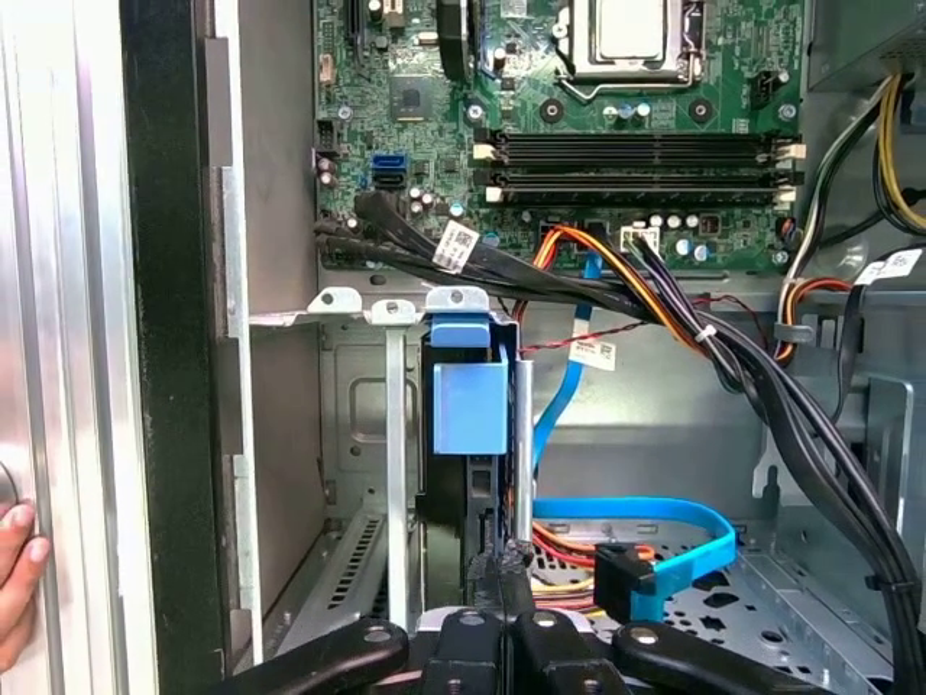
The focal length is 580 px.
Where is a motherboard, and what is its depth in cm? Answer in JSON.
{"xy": [618, 119], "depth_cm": 28.6}
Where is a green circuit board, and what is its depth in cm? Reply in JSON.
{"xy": [750, 35], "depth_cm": 28.2}
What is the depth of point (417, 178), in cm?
29.2
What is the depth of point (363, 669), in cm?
9.1
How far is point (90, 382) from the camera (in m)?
0.328
